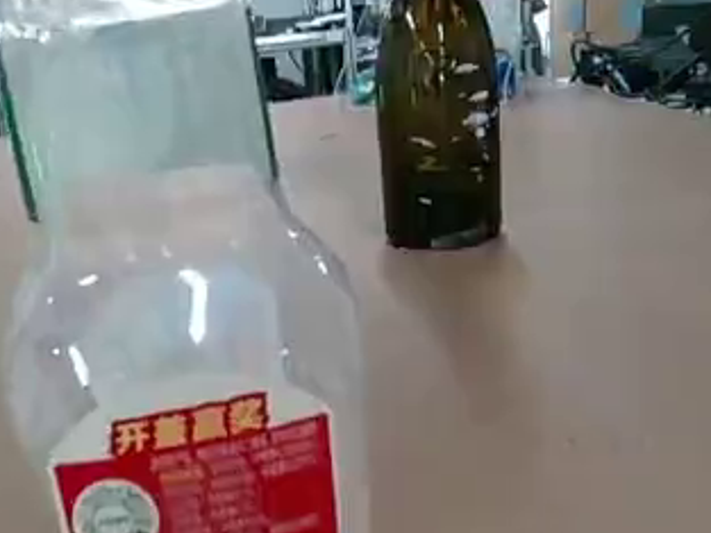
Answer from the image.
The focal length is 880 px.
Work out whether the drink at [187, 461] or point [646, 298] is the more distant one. point [646, 298]
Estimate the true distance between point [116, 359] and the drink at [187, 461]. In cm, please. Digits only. 1.8
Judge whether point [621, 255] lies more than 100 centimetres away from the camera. No.
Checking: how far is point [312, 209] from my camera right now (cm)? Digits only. 80.5
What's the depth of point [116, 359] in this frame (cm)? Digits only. 12.1
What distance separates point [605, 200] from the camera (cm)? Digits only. 74.6
